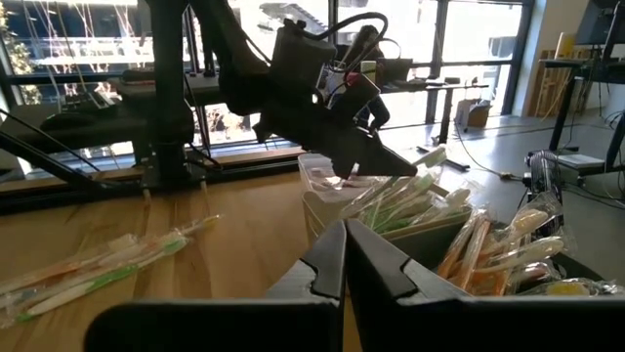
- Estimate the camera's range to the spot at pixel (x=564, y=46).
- 285.6 cm
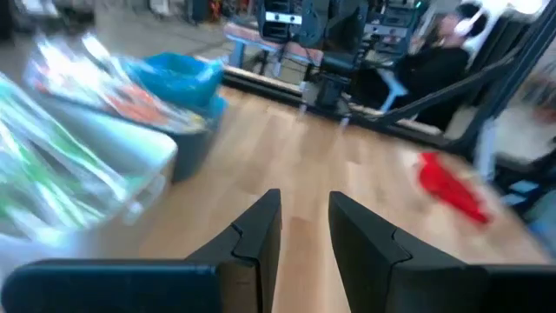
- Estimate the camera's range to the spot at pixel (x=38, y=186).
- 22.4 cm
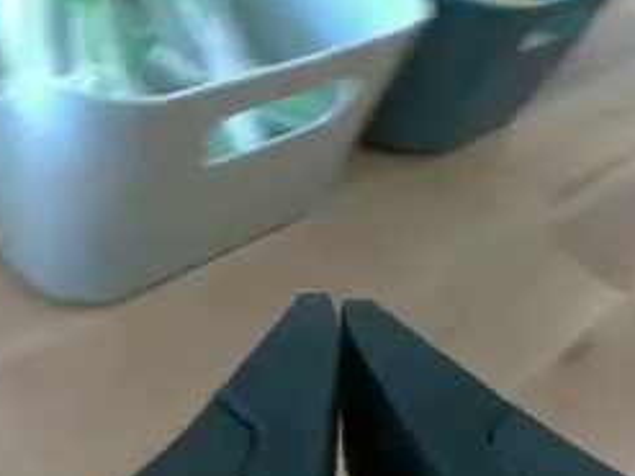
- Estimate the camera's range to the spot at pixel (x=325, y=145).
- 26.9 cm
